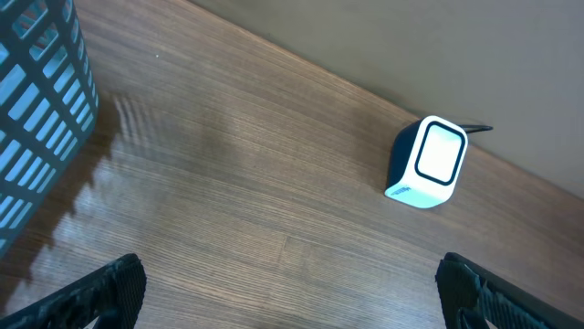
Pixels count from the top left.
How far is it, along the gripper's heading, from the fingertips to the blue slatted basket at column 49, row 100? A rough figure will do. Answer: 0.16 metres
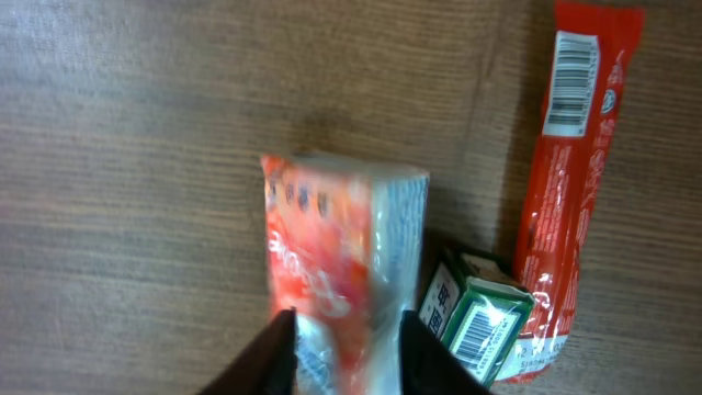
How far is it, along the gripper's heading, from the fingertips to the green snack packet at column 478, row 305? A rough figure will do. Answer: 0.02 metres
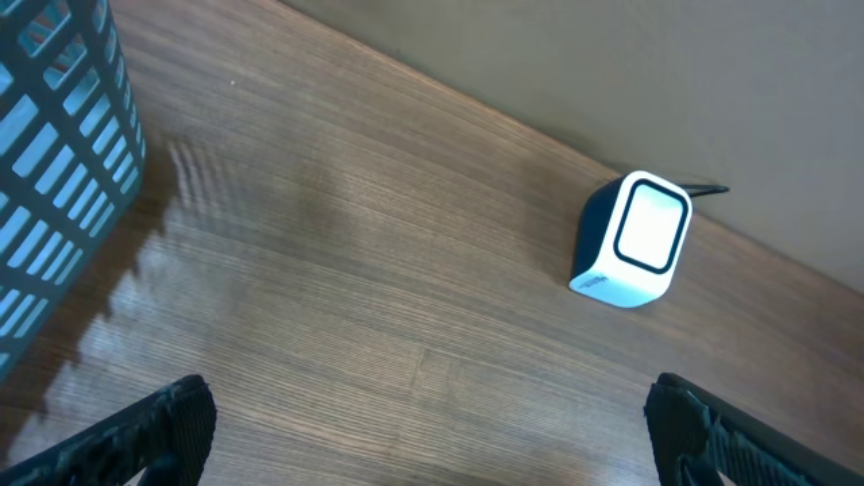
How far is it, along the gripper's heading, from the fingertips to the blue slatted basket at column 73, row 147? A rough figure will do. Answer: 0.16 metres
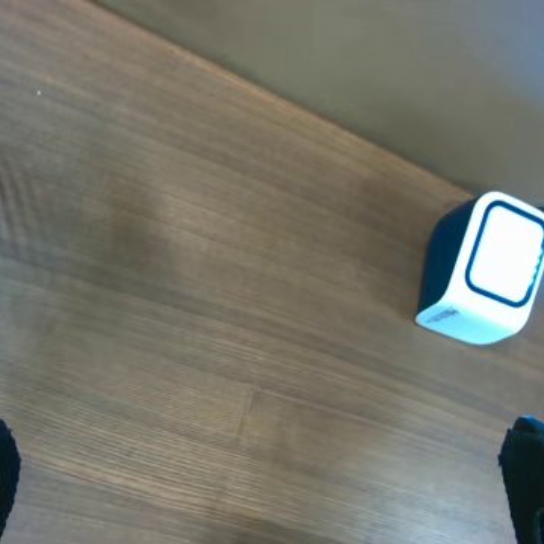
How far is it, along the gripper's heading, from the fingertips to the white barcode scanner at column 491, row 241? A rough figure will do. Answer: 0.32 metres
